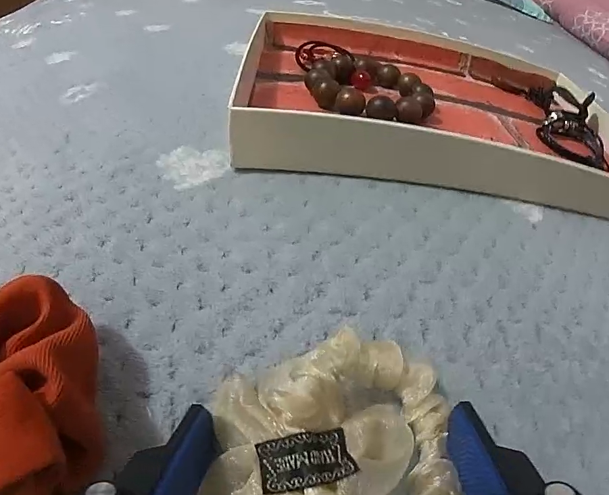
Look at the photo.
Operator: Check if pixel x=3, y=122 is closer to camera than pixel x=261, y=462. Yes or no?
Robot: No
Operator: Check if pixel x=176, y=65 is closer to camera than pixel x=192, y=279. Yes or no?
Robot: No
Operator: Check if pixel x=562, y=487 is closer to camera than pixel x=188, y=227. Yes or no?
Robot: Yes
Operator: In this picture, how far from the camera is pixel x=567, y=280? No need to be exact.
Robot: Around 18 centimetres
Operator: Please estimate how far pixel x=261, y=462 lies from pixel x=188, y=227. No need to be exact.
Robot: Around 11 centimetres
